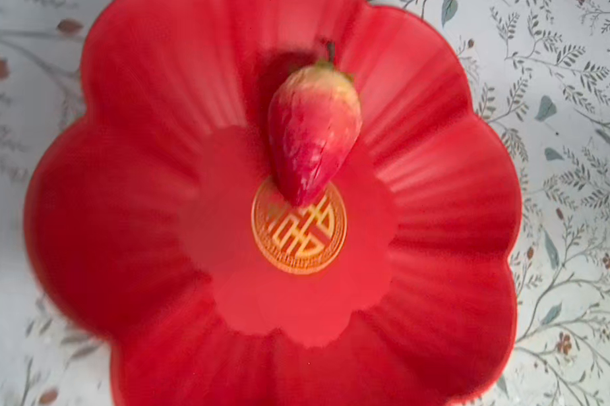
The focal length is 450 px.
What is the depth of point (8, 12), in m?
0.220
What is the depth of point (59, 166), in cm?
17.3
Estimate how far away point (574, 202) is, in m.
0.378
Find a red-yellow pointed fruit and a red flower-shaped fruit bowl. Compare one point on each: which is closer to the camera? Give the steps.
Red-yellow pointed fruit: at (316, 114), depth ≈ 22.8 cm
Red flower-shaped fruit bowl: at (311, 325), depth ≈ 25.2 cm
Comparison: 22.8 < 25.2
Closer: red-yellow pointed fruit
